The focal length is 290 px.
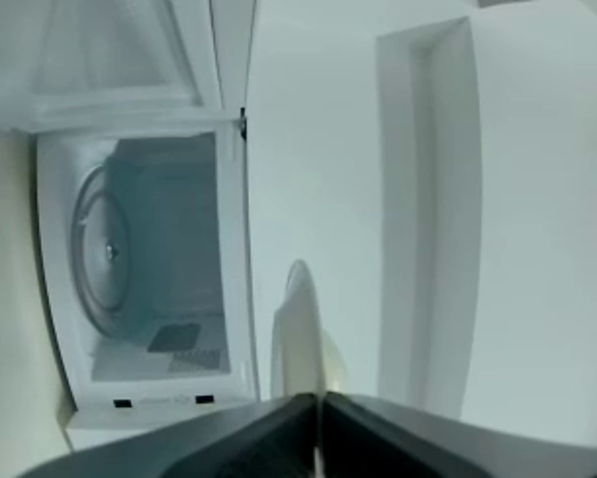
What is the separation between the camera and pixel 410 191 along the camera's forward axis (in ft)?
2.149

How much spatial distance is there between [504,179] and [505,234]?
0.118m

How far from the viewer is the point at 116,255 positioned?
41.1cm

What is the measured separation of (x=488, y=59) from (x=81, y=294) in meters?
0.818

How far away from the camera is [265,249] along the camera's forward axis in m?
0.596

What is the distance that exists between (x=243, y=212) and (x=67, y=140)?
21.3 centimetres

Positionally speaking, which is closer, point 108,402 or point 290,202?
point 108,402

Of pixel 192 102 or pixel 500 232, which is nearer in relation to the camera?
pixel 192 102

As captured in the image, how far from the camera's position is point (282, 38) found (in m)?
0.561

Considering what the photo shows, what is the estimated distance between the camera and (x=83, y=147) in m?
0.305

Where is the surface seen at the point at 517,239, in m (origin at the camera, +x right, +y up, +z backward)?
(0.484, 0.001, -0.554)

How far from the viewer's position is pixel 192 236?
0.527 m

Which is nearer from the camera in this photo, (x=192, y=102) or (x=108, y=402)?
(x=192, y=102)

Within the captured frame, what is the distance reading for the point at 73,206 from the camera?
301 mm

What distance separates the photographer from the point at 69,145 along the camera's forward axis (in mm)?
279

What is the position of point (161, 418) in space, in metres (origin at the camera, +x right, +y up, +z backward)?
(-0.160, -0.203, -0.292)

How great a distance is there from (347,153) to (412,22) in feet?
1.087
